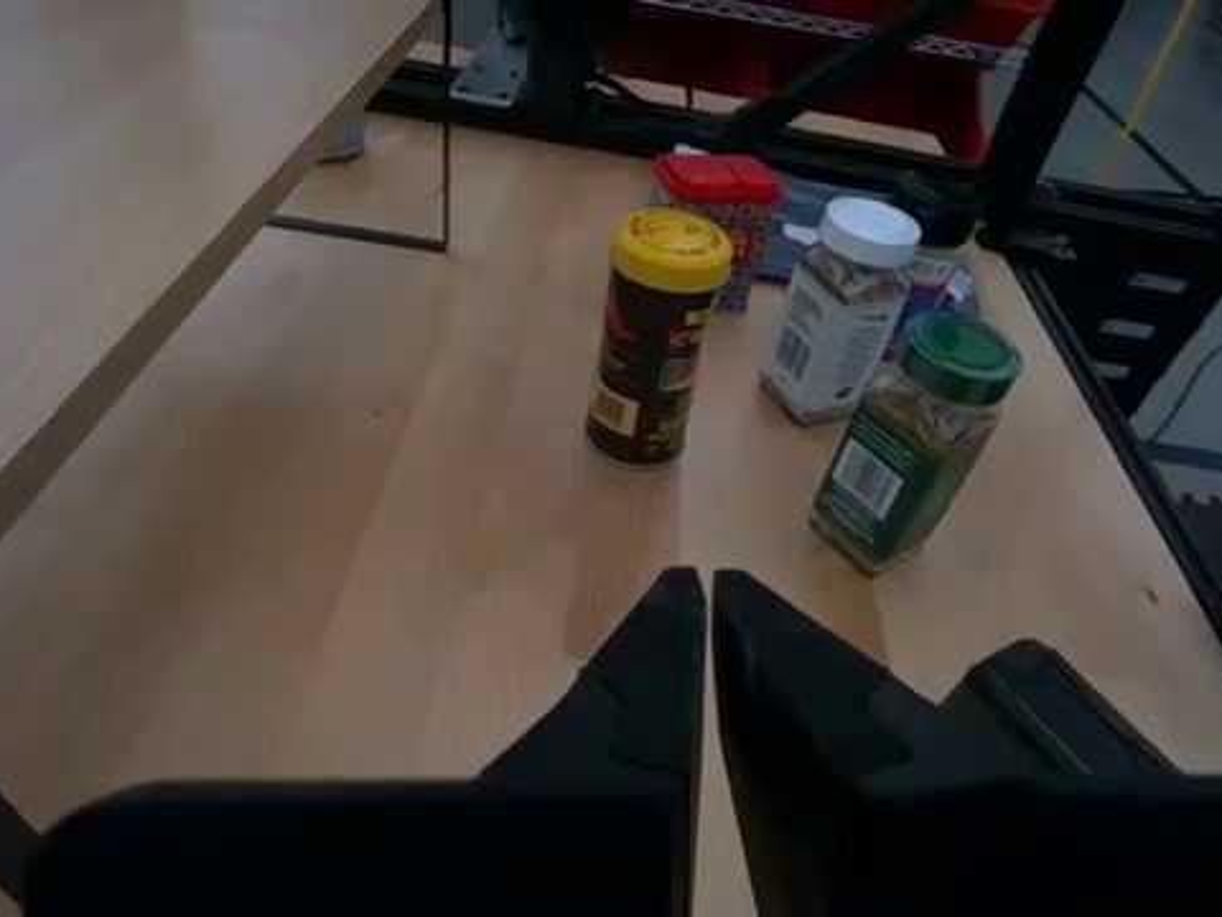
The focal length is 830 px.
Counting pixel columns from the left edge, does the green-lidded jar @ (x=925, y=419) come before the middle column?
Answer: no
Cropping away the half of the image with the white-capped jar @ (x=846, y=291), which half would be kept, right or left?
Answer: left
